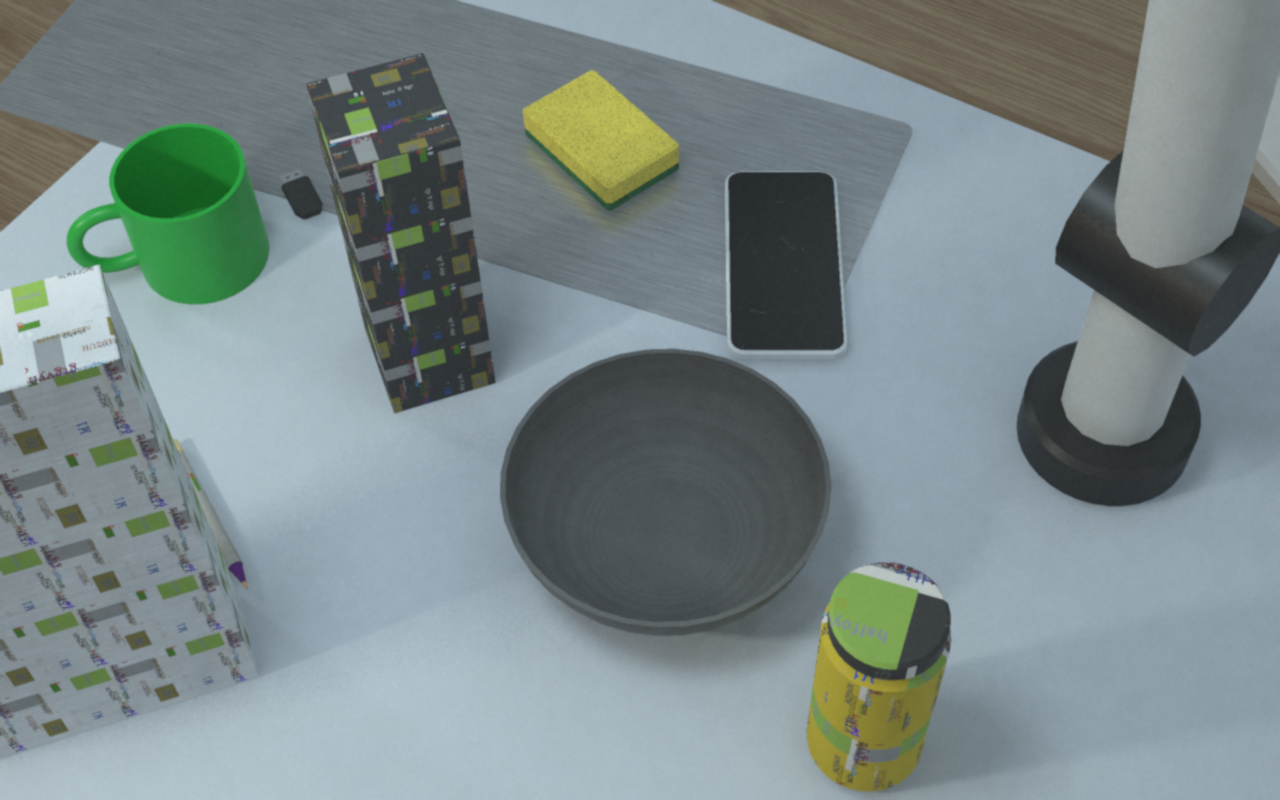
Which one's further back, the point at (774, 531) or the jar at (877, 675)? Return JSON.
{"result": "point at (774, 531)"}
Not the pixel distance, the real one: how far is the point at (803, 333) from the phone at (784, 266) in meters? Return JSON.
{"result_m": 0.05}
What's the camera depth reading for the phone at (784, 266) in meters? Return JSON.
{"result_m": 1.09}
How far is the mug at (176, 188) from where the picture was taken in meters? Return JSON.
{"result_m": 1.11}
